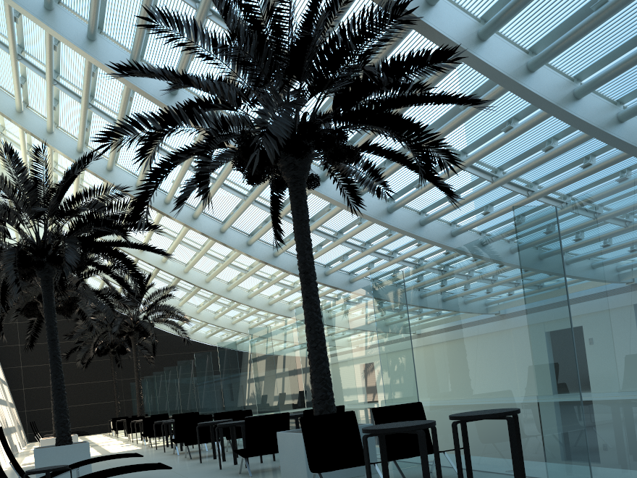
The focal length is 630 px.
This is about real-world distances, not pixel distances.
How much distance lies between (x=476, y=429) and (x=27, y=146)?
64.7ft

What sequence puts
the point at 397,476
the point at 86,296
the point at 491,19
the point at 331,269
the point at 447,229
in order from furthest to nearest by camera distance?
the point at 331,269 > the point at 86,296 > the point at 447,229 > the point at 491,19 > the point at 397,476

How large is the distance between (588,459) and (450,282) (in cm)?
271

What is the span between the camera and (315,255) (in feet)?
66.4

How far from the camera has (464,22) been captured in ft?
33.4

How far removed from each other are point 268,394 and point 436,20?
7748 millimetres

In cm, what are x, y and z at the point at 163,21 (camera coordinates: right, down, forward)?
(-181, -248, 794)

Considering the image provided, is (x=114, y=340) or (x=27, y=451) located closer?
(x=27, y=451)

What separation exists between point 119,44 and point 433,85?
7.19 meters

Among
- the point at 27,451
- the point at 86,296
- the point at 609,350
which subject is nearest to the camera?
the point at 609,350

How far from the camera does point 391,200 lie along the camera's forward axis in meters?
16.3

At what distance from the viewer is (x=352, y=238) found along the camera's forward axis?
19.2m

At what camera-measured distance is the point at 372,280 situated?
847 centimetres

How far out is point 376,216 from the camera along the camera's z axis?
1597cm

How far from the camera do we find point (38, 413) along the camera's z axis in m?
33.7

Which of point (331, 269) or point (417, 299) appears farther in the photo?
point (331, 269)

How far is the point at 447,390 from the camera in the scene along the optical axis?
7691mm

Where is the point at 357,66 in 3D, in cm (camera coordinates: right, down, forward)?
(43, -183, 735)

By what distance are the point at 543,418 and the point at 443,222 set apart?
38.4ft

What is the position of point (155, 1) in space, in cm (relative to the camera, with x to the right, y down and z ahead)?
(-308, -438, 1295)

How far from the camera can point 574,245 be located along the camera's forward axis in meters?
5.95

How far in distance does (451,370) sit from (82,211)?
7967 mm

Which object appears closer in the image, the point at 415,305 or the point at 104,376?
the point at 415,305
